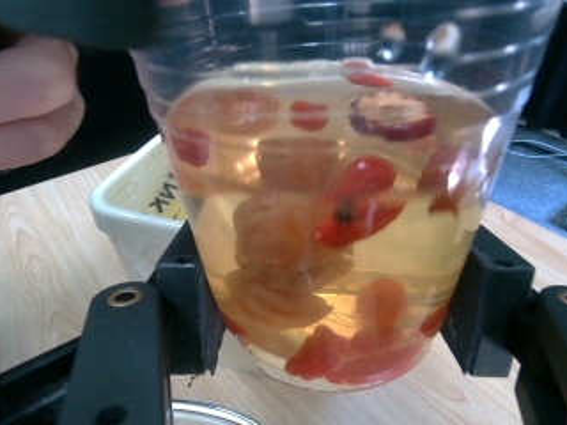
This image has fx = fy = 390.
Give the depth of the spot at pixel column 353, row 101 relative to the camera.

Roughly 5.1 centimetres

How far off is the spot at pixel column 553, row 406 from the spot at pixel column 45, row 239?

Roughly 48.9 centimetres

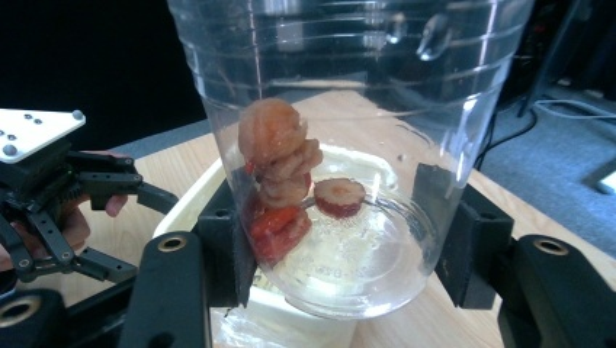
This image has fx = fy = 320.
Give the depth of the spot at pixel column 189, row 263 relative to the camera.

Roughly 6.2 centimetres

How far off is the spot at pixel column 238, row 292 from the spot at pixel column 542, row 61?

Roughly 157.0 centimetres

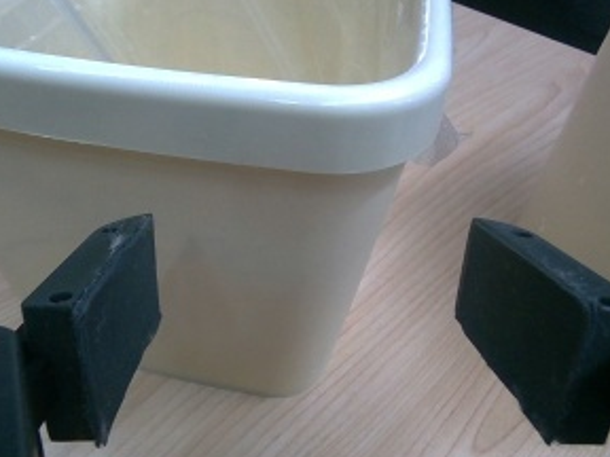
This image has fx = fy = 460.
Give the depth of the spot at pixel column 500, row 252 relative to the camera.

Roughly 9.2 centimetres

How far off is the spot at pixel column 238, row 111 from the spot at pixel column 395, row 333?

Roughly 16.6 centimetres

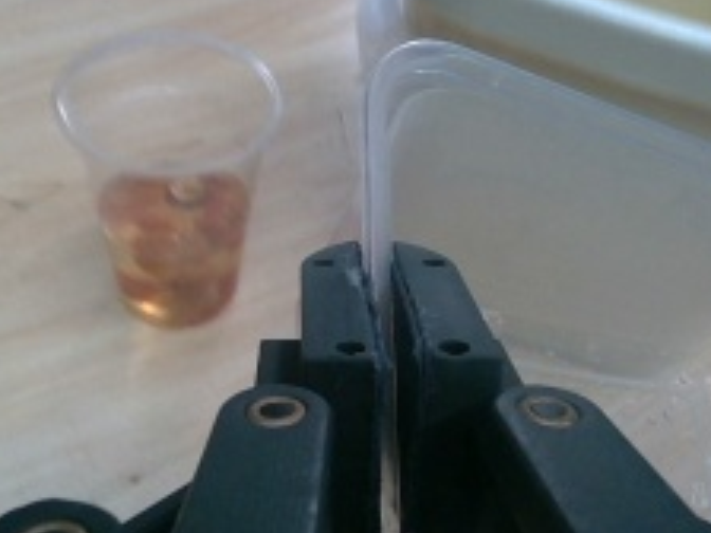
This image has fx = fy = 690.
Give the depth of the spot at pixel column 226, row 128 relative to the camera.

Roughly 35.1 centimetres

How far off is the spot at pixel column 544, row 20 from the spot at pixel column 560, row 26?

Roughly 0.4 centimetres

